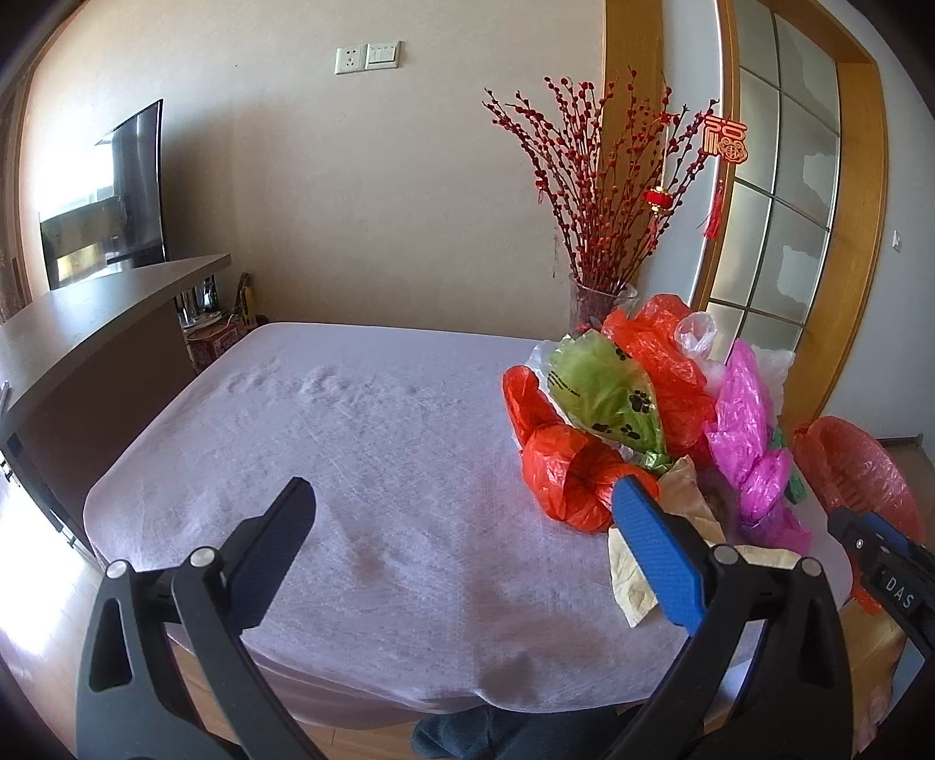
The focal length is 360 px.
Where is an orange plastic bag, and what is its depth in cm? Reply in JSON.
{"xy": [572, 470], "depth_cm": 21.7}
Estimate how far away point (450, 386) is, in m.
0.359
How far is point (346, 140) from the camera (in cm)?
73.6
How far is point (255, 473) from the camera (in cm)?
23.8
